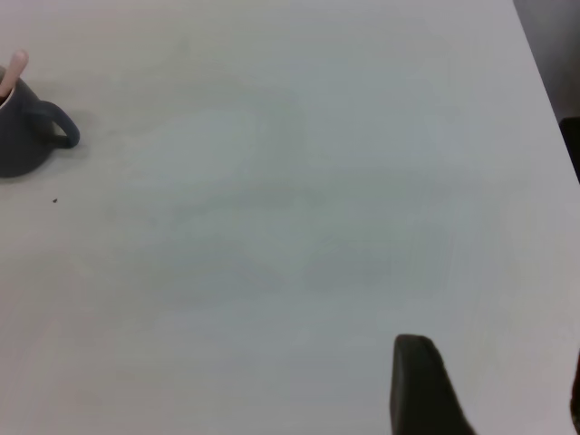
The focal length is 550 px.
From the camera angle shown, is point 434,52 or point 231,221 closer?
point 231,221

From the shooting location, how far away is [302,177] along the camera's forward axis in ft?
1.884

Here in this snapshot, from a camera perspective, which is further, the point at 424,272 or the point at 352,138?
the point at 352,138

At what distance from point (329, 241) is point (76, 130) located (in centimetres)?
29.3

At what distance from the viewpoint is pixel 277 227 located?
0.545 metres

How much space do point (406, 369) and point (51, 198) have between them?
533mm

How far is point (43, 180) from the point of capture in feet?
1.899

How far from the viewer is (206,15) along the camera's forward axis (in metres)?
0.696

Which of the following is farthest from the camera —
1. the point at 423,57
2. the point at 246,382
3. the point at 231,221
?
the point at 423,57

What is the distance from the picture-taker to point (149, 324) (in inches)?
19.63

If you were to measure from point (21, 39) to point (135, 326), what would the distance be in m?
0.412

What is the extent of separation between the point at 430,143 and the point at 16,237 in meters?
0.433

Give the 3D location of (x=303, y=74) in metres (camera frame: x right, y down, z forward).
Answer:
(0.021, -0.172, 0.644)

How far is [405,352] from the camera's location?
0.115m

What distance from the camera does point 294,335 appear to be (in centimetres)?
49.1

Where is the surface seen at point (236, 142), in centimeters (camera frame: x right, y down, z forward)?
(-5.2, -8.6, 59.8)

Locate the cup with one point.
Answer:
(23, 146)

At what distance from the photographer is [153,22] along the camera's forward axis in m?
0.691
